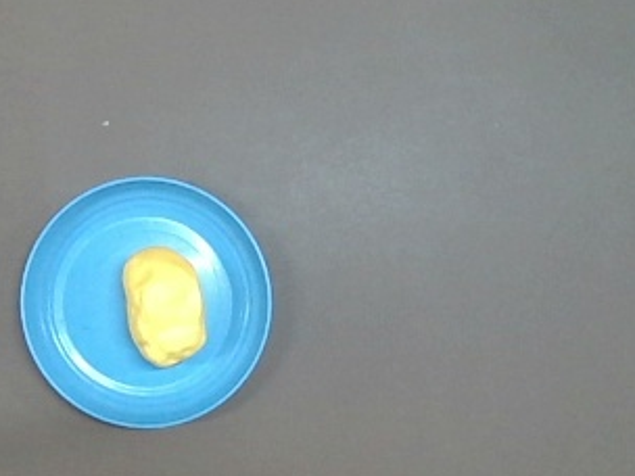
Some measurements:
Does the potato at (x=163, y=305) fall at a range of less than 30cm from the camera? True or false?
False
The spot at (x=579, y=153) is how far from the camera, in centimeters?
69.7cm
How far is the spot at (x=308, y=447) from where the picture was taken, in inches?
25.7in
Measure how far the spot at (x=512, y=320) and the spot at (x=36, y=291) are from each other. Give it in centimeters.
38.4cm
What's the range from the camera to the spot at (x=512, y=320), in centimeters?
68.2cm
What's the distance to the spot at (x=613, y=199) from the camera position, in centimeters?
69.9cm
